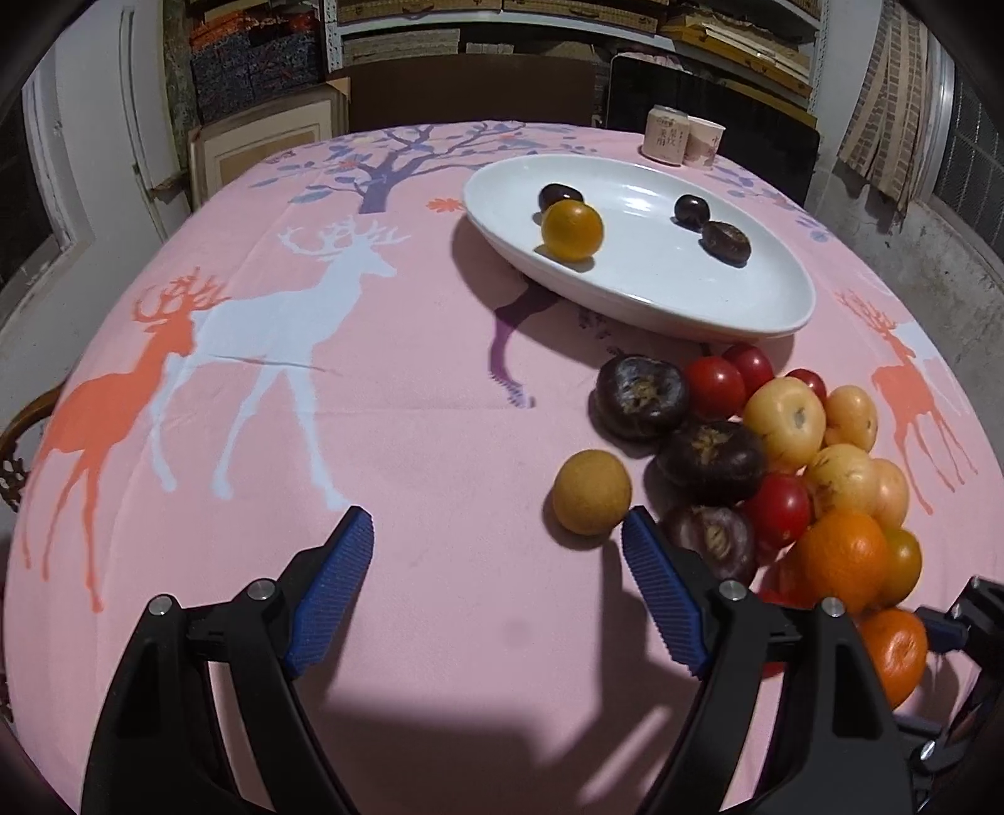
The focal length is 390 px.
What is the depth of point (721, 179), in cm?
43.6
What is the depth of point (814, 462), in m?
0.12
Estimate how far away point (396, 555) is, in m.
0.12
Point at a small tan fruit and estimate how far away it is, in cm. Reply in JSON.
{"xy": [591, 493], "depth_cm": 11.6}
